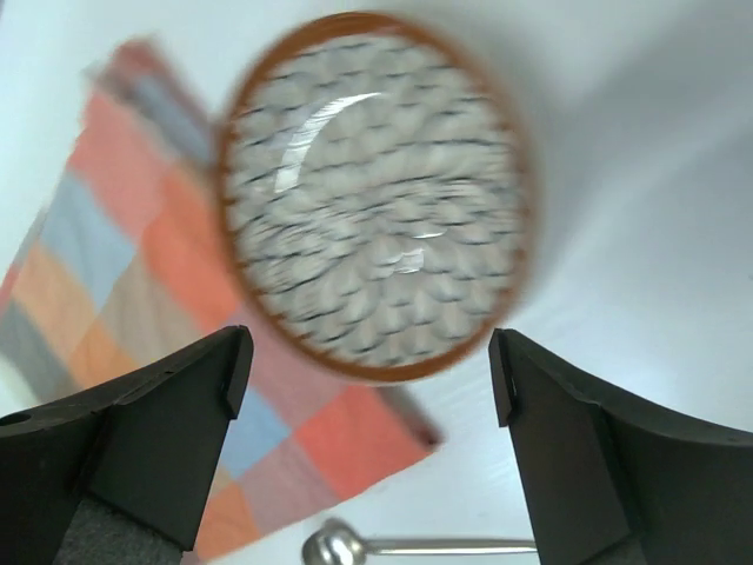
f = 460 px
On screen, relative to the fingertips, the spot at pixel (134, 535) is lower.
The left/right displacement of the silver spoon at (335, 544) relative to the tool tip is 35 millimeters to the left.
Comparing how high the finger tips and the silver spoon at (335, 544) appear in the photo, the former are higher.
